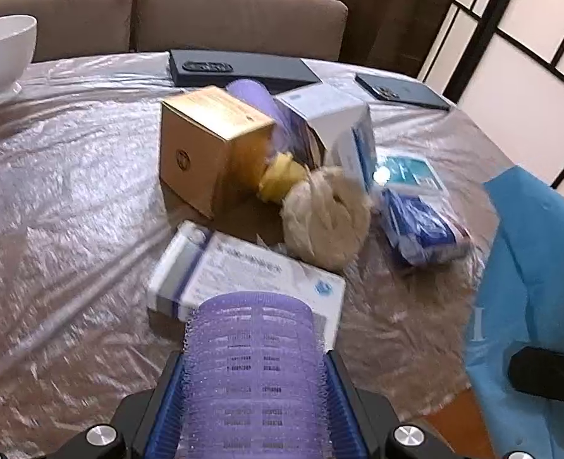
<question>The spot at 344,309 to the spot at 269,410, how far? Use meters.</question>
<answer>0.13</answer>
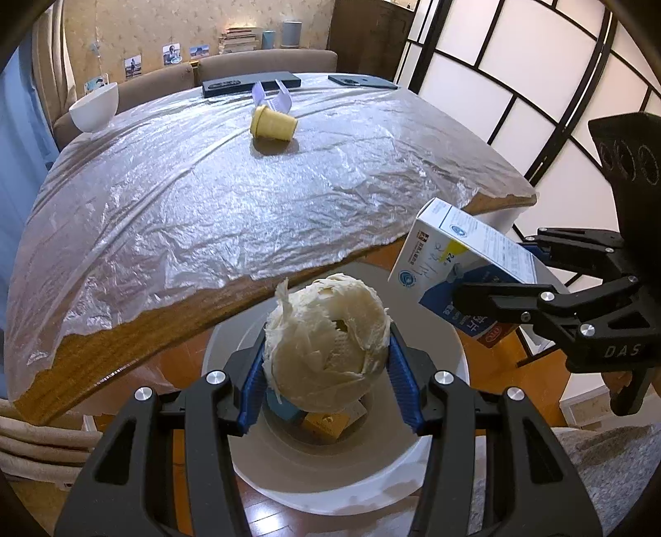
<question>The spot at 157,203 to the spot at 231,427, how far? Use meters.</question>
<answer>0.18</answer>
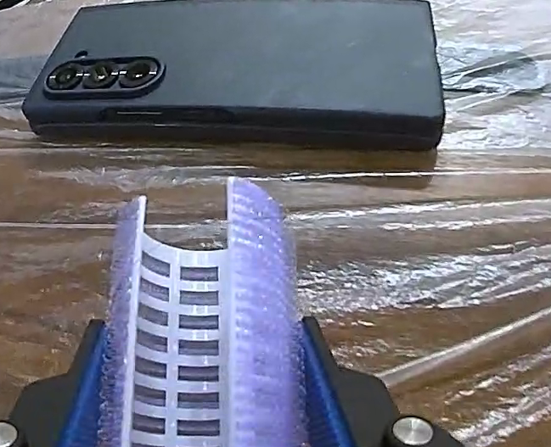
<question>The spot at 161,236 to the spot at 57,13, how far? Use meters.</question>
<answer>0.16</answer>
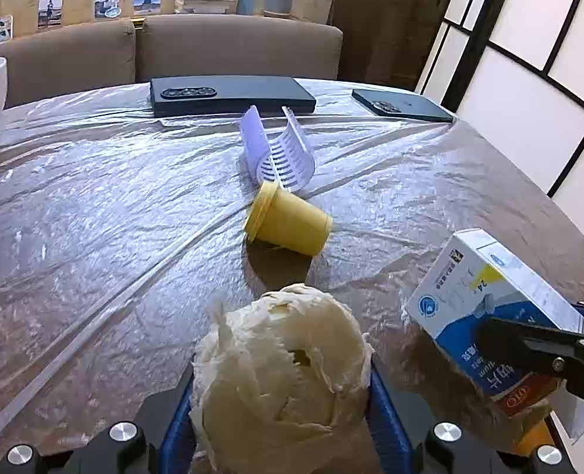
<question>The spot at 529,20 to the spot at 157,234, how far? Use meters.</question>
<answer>1.21</answer>
